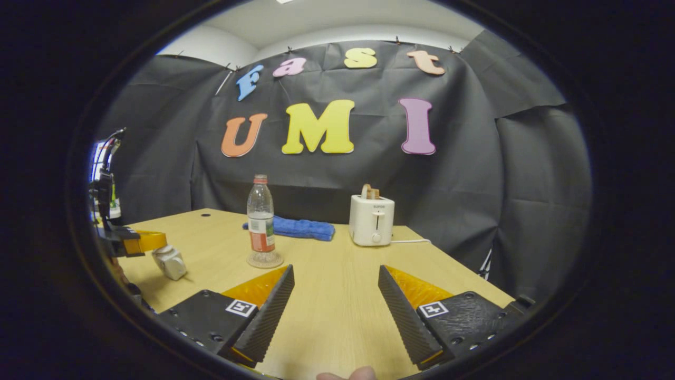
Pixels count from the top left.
Q1. Does the spot at 248,286 or the bottle sit farther from the camera? Answer "absent" if you can't see it.
A1. The bottle

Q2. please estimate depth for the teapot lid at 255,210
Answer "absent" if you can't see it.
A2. absent

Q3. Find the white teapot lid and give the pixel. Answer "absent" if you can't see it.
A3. absent

Q4. Find the white toaster. Give the pixel, then the depth in millimetres. Answer "absent" if you can't see it.
A4. 371,220, 493 mm

Q5. Where in the image do you see the blue cloth, and how far from the camera (in millimetres)? Answer "absent" if you can't see it.
A5. 300,229, 579 mm

